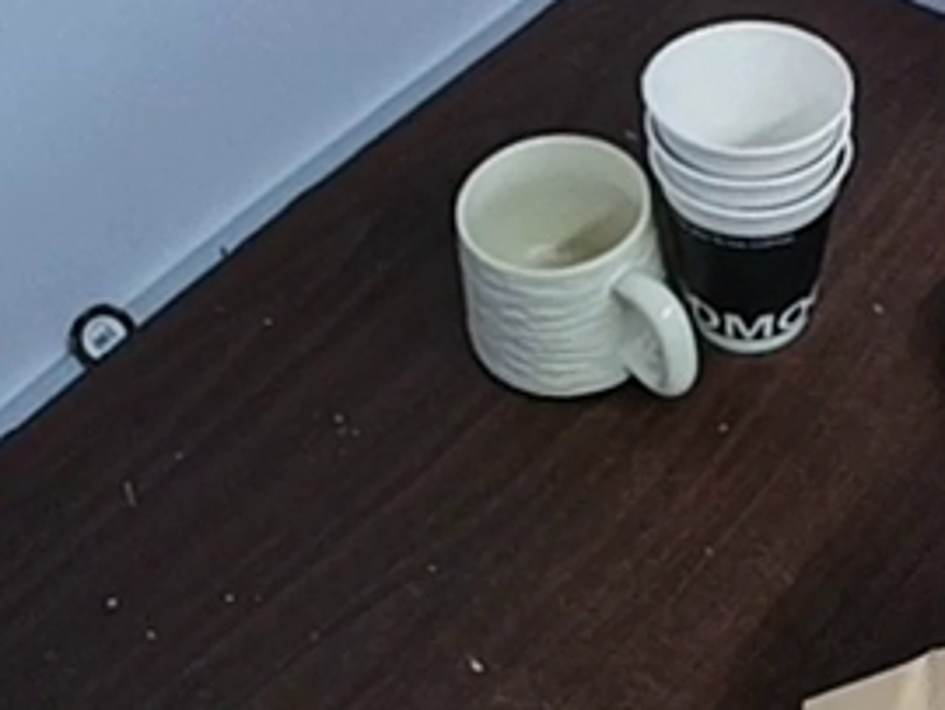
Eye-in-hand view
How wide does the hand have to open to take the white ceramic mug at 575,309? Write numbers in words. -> Nine centimetres
